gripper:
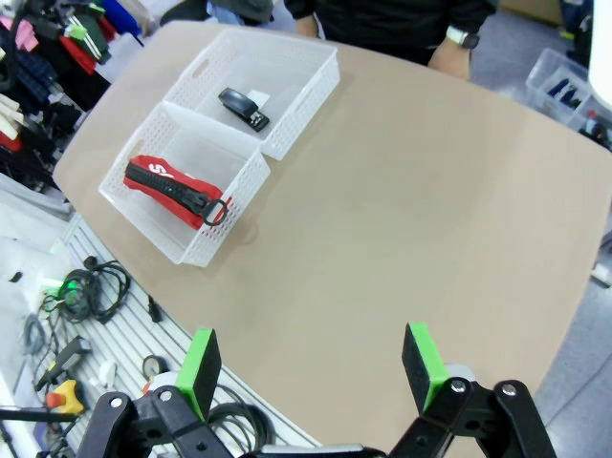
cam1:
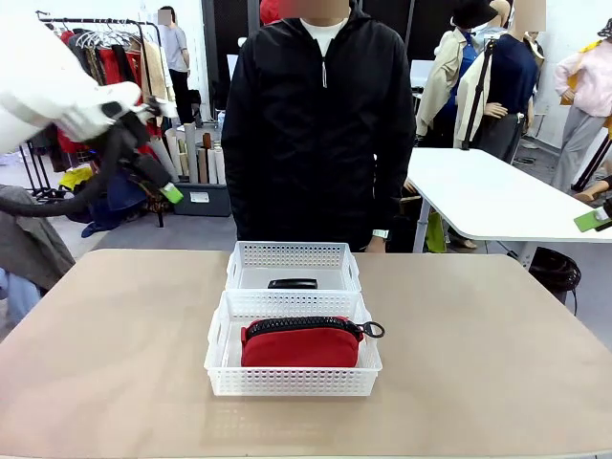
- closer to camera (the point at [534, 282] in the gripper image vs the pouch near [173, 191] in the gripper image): The point at [534, 282] in the gripper image.
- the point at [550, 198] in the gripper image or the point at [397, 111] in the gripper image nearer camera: The point at [550, 198] in the gripper image.
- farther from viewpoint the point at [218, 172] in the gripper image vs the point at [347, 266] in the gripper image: The point at [218, 172] in the gripper image.
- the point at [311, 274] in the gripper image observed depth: 487 mm.
